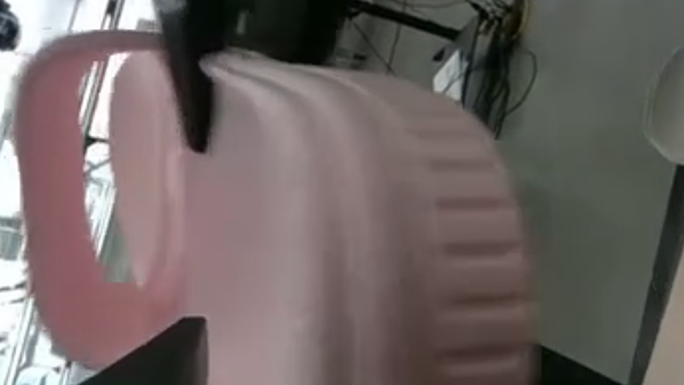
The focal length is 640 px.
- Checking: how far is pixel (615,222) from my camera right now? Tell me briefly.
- 205.5 centimeters or so.
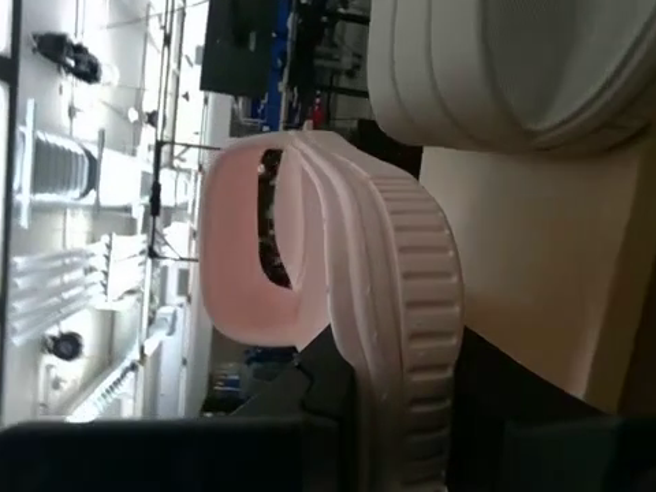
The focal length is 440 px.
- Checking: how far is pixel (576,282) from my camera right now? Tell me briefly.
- 14.9 centimeters or so.
